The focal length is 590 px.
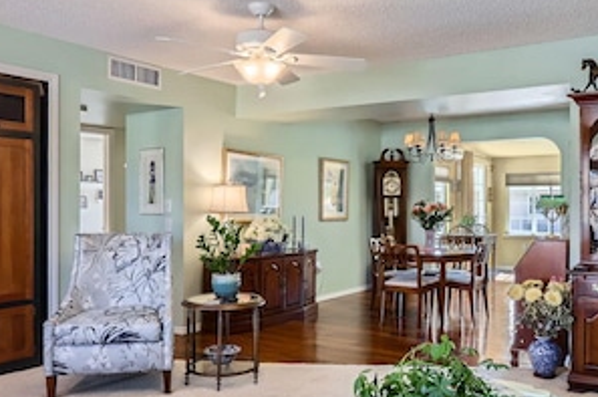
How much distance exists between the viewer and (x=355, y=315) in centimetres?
664

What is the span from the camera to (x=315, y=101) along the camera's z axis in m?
5.73

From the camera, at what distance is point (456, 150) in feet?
24.3

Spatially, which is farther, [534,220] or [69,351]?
[534,220]

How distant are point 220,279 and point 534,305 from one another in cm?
233

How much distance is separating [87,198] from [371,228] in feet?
12.7

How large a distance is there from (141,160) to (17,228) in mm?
1834

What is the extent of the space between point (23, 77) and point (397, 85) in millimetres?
2990

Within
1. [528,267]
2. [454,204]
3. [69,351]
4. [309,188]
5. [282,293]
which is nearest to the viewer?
[69,351]

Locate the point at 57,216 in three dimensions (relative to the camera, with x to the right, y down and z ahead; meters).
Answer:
(-1.88, 0.15, 4.86)

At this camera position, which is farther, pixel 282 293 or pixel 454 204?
pixel 454 204

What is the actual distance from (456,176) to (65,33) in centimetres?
696

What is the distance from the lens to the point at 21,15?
425cm

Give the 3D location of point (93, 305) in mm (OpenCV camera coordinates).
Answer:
(-1459, 773, 4410)

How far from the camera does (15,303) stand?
4.62 meters

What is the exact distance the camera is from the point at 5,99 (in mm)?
4571

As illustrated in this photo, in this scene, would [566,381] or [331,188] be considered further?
[331,188]

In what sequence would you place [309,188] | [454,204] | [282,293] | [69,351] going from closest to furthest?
[69,351]
[282,293]
[309,188]
[454,204]

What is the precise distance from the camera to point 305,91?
5.81 metres

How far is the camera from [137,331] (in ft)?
13.0

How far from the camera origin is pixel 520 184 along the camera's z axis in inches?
447

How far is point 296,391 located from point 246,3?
99.8 inches

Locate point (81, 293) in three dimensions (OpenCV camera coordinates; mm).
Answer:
(-1542, 685, 4412)
